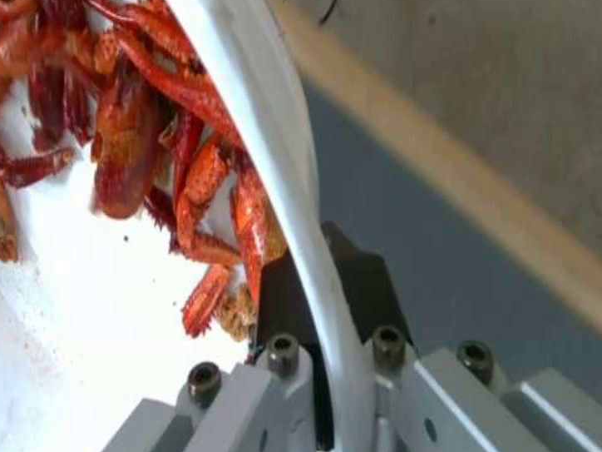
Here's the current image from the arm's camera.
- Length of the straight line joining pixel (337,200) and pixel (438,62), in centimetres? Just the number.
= 79.6
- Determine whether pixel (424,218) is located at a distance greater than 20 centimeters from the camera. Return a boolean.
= True
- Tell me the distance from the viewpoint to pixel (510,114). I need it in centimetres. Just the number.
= 94.5
